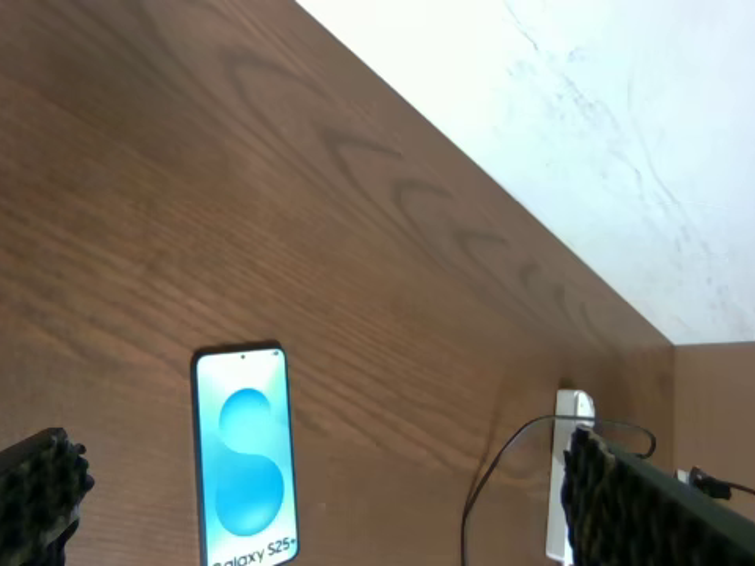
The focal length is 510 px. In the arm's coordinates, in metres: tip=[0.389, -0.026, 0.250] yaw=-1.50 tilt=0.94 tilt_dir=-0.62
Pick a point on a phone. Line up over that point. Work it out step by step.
Phone: pixel (243, 441)
Where the gripper would land: (28, 415)
Offset right in the image ≈ 0.135 m
Offset up in the image ≈ -0.019 m
Image right, in the arm's axes = (cos(yaw), sin(yaw)) = (cos(-1.50), sin(-1.50)) = (0.071, -0.997)
Image up, in the arm's axes = (-sin(yaw), cos(yaw)) = (0.997, 0.071)
Move = offset right · image right + offset up · image up = 0.135 · (0.071, -0.997) + (-0.019) · (0.997, 0.071) = (-0.009, -0.136) m
Goal = tip + move = (0.389, -0.026) + (-0.009, -0.136) = (0.380, -0.162) m
Length of the move = √((-0.009)² + (-0.136)²) = 0.136 m
Already lined up (within 0.02 m)? 0.136 ≥ 0.02, so no
